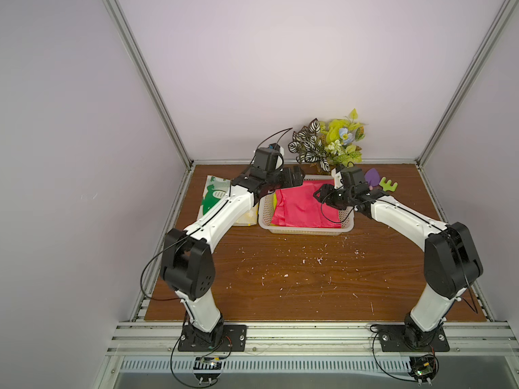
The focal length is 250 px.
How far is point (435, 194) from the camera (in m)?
1.16
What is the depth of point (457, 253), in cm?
52.3
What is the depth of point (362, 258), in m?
0.92
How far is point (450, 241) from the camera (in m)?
0.53
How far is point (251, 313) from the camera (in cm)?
80.7
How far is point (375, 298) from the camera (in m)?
0.83
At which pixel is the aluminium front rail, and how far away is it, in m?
(358, 338), 0.760 m
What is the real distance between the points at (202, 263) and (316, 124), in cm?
69.7
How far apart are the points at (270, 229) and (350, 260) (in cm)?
32.1
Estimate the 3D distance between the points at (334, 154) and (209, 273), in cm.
63.6
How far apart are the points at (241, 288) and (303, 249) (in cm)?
26.1
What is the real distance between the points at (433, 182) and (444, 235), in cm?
80.2
